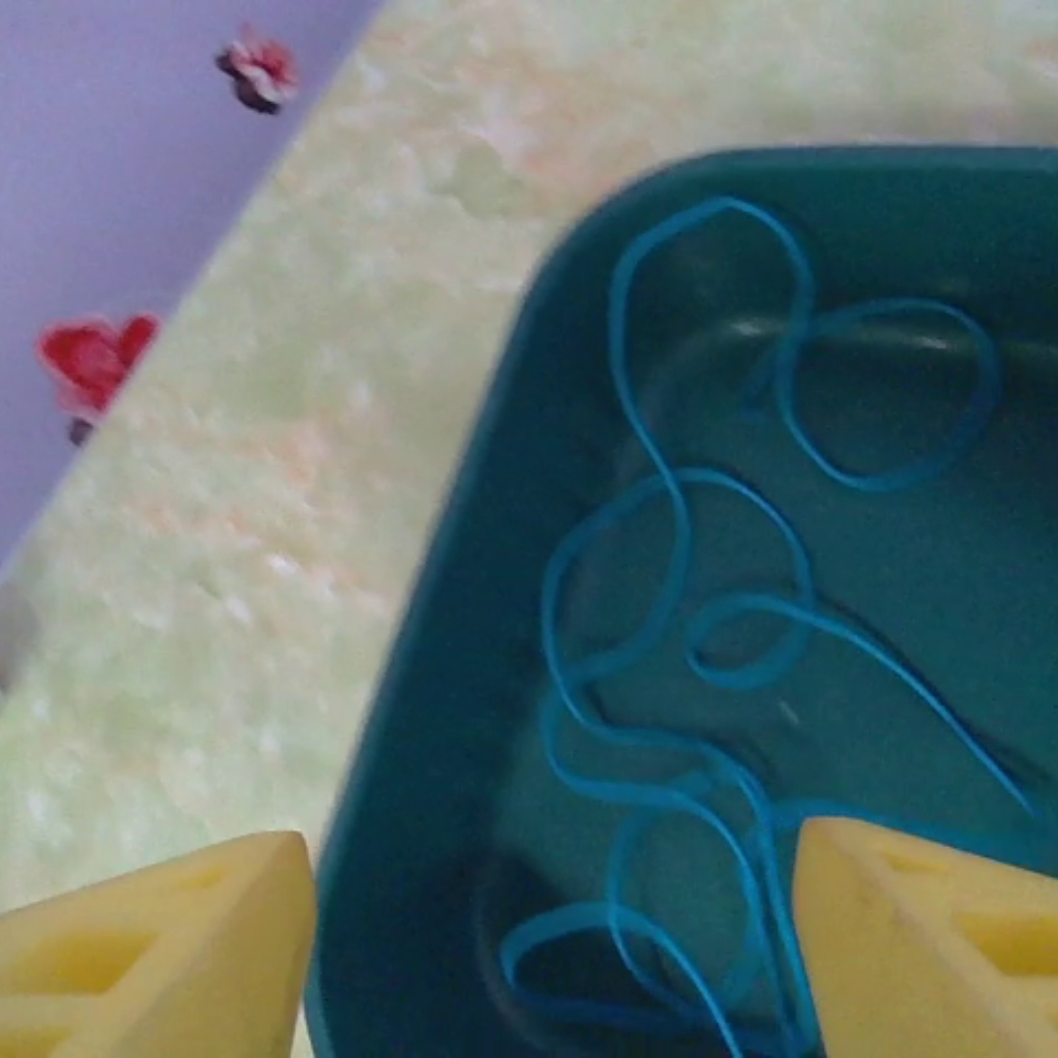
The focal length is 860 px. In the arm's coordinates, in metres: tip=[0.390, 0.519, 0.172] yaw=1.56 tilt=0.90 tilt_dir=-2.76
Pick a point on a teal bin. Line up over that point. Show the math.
Teal bin: pixel (466, 552)
Where the gripper would land: (809, 862)
Gap right in the picture ≈ -0.066 m
Gap up in the picture ≈ 0.076 m
Picture right, in the arm's axes = (cos(yaw), sin(yaw)) = (cos(1.56), sin(1.56)) = (0.011, 1.000)
Picture up, in the arm's axes = (-sin(yaw), cos(yaw)) = (-1.000, 0.011)
Move = gap right × picture right + gap up × picture up = -0.066 × (0.011, 1.000) + 0.076 × (-1.000, 0.011) = (-0.077, -0.065) m
Goal = tip + move = (0.390, 0.519) + (-0.077, -0.065) = (0.313, 0.454) m
Length of the move = √((-0.077)² + (-0.065)²) = 0.101 m
Already lined up (within 0.02 m)? 0.101 ≥ 0.02, so no
